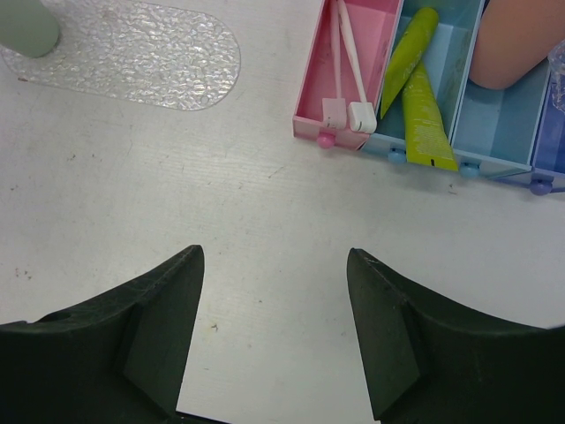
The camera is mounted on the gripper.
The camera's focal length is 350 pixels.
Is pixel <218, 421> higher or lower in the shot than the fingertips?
Lower
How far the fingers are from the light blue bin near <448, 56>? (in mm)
356 millimeters
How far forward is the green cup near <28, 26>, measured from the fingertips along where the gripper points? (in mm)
302 millimeters
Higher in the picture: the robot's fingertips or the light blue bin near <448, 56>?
The light blue bin near <448, 56>
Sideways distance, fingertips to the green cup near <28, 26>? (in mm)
Left: 263 millimeters
